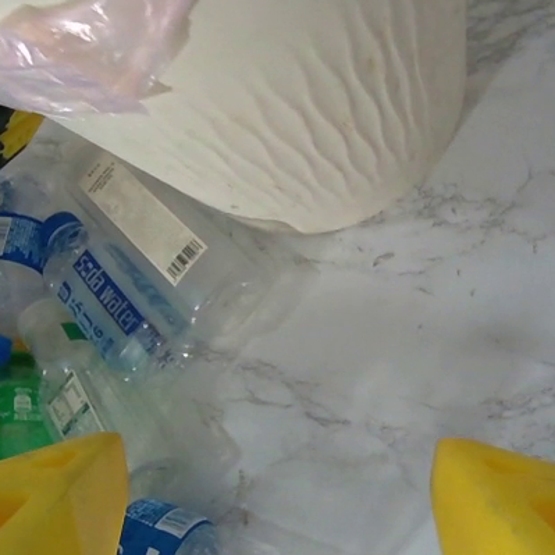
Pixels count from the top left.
The straight-line distance between the green bottle at (6, 423) and the white printed label at (160, 235) is 16.6 centimeters.
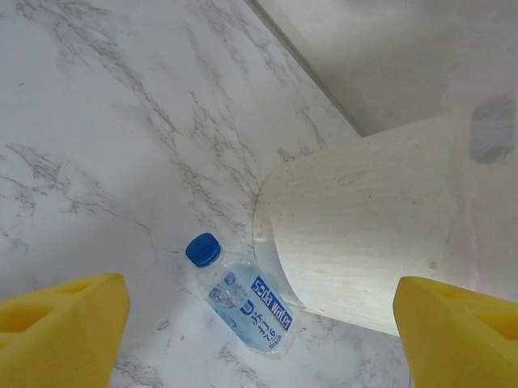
The straight-line distance between the bottle at (236, 288) and the blue cap at (204, 250) is 5.0 centimeters.
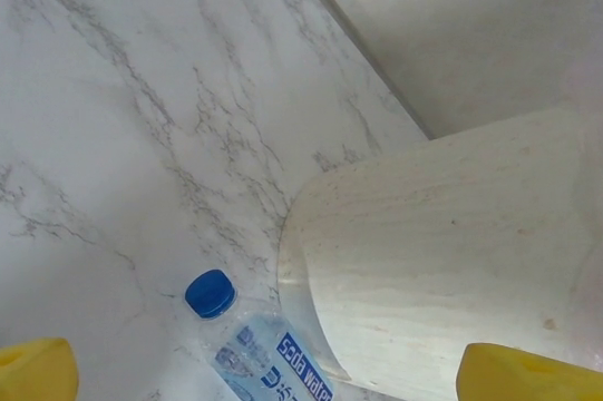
The straight-line distance between the bottle at (253, 346) and the blue cap at (211, 295) is 4.7 centimeters.
